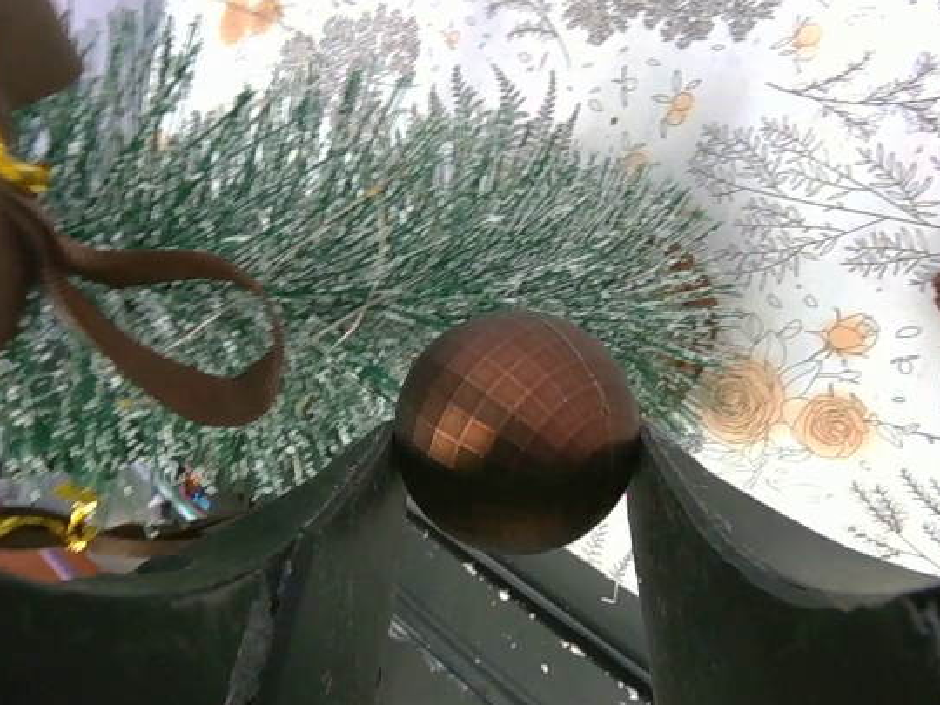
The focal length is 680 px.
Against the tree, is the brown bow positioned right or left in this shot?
Left

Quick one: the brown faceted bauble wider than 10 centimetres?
No

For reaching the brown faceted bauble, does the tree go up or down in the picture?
Down

